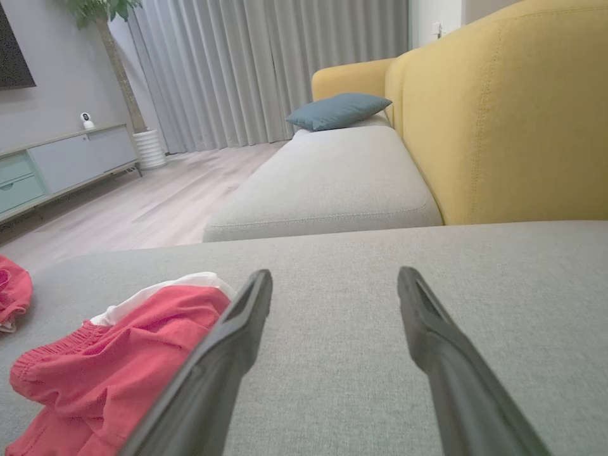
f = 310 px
farther from camera: the spot at pixel (539, 54) or the spot at pixel (7, 66)?
Answer:
The spot at pixel (7, 66).
farther from camera: the spot at pixel (411, 56) or the spot at pixel (11, 242)?
Answer:
The spot at pixel (11, 242).
farther from camera: the spot at pixel (252, 87) or the spot at pixel (93, 374)?
Answer:
The spot at pixel (252, 87).
Let me know the depth of the spot at pixel (494, 93).
Answer:
0.48 m.
I'm wondering how far the spot at pixel (539, 54) is from the spot at pixel (11, 242).
Answer:
2.64 m.
Now find how far the spot at pixel (93, 374) is from the spot at pixel (411, 56).
Answer:
1.58 m.
